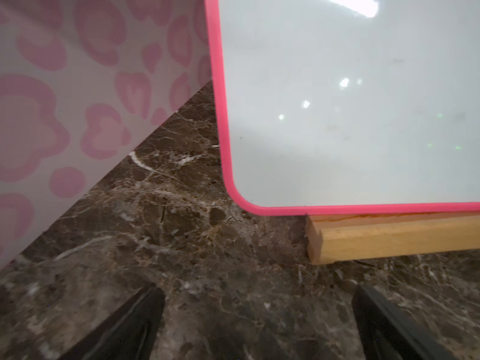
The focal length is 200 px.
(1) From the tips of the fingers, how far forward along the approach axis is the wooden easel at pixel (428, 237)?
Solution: around 0.023 meters
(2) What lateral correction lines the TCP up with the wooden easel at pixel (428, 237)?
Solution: right: 0.094 meters
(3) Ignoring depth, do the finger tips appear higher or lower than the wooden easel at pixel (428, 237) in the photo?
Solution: lower
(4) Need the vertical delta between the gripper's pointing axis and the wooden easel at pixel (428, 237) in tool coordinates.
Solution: up: 0.012 meters
